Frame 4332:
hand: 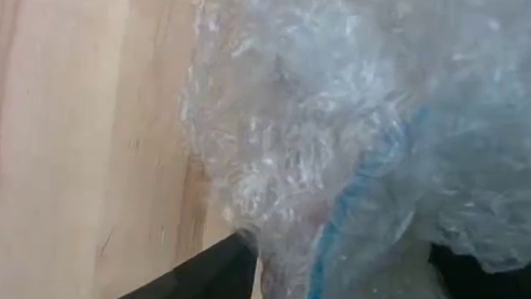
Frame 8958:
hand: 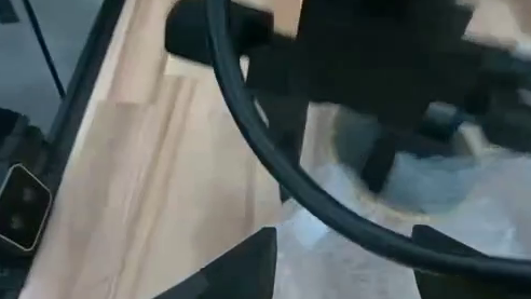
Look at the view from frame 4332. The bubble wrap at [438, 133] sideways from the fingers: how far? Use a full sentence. Taken left-right from the claw, the bubble wrap at [438, 133] is located 2.7 centimeters right.
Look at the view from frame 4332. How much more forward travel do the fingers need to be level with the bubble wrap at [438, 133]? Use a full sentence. In the gripper's forward direction, the gap from the tips to the bubble wrap at [438, 133] measures 0.5 centimeters.
